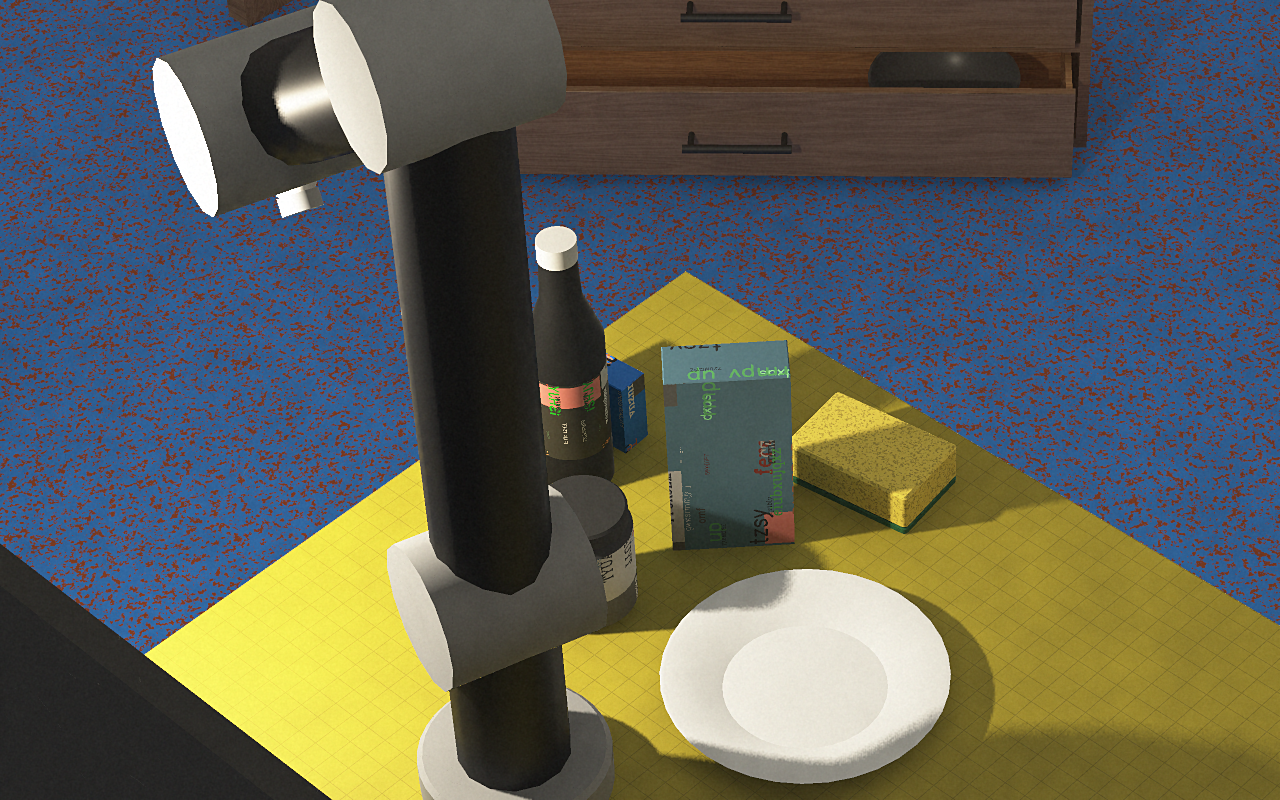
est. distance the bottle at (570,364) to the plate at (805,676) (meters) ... 0.29
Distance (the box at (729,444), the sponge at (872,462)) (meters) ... 0.13
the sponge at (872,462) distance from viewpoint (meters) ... 2.55
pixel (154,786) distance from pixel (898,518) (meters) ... 0.83
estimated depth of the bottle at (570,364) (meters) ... 2.50
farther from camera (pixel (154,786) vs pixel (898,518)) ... pixel (898,518)
